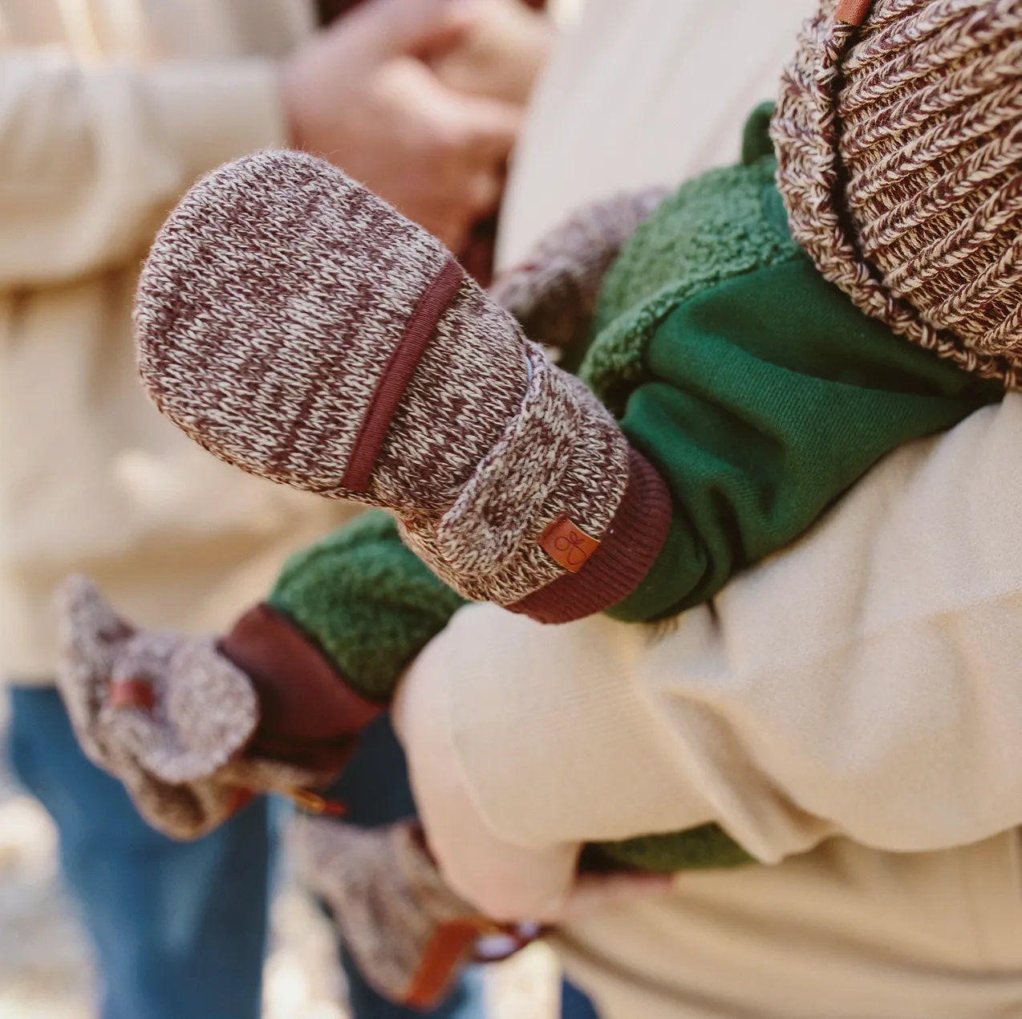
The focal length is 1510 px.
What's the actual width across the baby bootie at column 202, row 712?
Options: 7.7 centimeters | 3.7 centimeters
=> 7.7 centimeters
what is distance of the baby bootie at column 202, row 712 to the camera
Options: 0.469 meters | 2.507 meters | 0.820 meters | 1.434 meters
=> 0.469 meters
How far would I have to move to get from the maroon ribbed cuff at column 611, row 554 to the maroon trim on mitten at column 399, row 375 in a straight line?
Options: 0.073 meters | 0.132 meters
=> 0.073 meters
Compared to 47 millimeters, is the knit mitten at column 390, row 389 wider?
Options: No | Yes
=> Yes
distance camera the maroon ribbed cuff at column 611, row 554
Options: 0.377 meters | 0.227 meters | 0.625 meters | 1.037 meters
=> 0.377 meters
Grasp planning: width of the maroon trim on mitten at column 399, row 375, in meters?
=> 0.007 meters
